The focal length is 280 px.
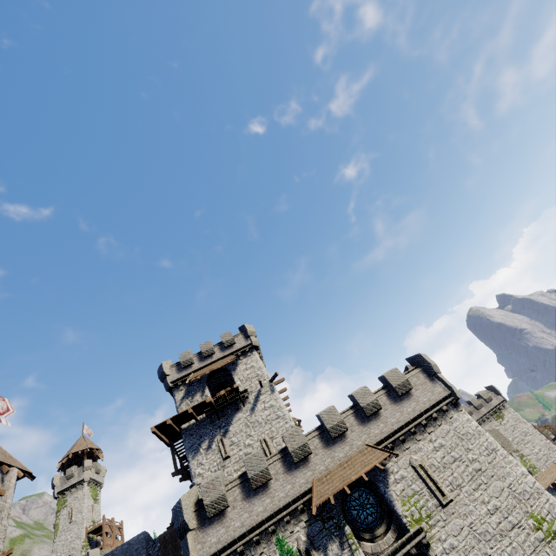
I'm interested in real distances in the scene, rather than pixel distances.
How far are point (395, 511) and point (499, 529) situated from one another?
17.9 feet

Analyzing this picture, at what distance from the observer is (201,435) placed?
26.1 m

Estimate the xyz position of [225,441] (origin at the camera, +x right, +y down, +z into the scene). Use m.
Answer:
(-4.80, 14.95, 25.38)

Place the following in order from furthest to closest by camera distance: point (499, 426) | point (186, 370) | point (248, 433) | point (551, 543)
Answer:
point (499, 426), point (186, 370), point (248, 433), point (551, 543)

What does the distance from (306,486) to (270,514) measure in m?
2.60

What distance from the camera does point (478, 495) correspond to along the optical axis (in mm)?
16594

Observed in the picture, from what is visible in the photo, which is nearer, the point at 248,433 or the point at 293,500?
the point at 293,500

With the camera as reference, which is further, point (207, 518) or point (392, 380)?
point (392, 380)

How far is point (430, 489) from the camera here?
55.8 feet

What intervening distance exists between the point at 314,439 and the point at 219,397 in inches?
443

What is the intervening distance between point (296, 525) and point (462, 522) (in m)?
9.47

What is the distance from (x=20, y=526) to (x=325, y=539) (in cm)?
10560

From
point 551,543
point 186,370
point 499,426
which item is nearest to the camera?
point 551,543

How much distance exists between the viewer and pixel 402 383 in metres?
21.2

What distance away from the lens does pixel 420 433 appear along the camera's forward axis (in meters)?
19.3

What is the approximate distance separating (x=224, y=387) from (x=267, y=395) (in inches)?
446

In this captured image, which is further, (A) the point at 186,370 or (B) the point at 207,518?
(A) the point at 186,370

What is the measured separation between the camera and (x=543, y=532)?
15.2 metres

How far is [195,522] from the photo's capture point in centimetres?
1689

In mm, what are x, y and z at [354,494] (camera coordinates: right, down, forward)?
(4969, 14010, 17969)

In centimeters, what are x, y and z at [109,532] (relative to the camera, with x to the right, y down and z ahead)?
(-2885, 4377, 4772)

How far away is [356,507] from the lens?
1748 cm

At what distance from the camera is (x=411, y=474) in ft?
58.1
